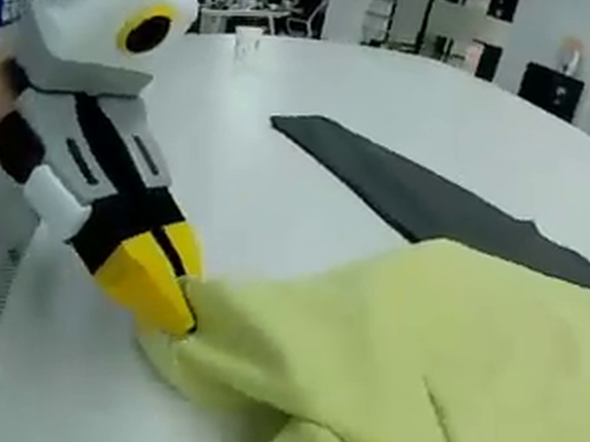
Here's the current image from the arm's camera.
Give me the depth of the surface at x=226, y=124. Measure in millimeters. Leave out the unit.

511

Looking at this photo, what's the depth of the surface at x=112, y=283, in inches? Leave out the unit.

6.5

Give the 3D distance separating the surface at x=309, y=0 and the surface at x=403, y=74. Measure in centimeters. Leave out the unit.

474.6

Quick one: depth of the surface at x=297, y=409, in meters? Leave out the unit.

0.140

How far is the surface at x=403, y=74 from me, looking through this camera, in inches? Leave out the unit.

41.9

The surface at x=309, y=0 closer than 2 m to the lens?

No.

